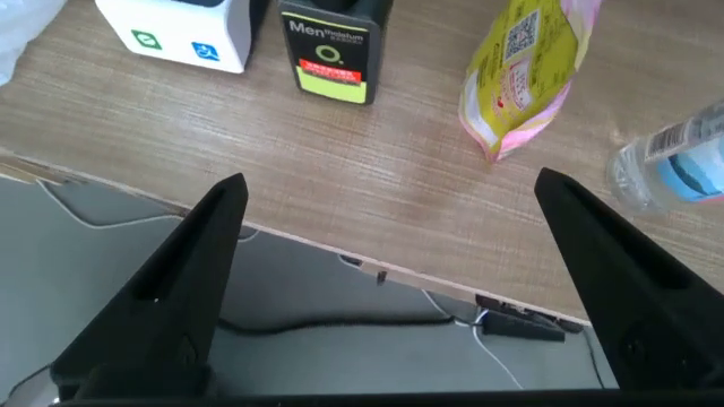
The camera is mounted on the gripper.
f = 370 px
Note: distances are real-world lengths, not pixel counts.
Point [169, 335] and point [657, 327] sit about 3.7 in from each other.
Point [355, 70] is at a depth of 9.7 in.
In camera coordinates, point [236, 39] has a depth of 10.5 in.
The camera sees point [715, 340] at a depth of 2.4 in.
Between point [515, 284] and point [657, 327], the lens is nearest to point [657, 327].
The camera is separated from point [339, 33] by 8.4 in.
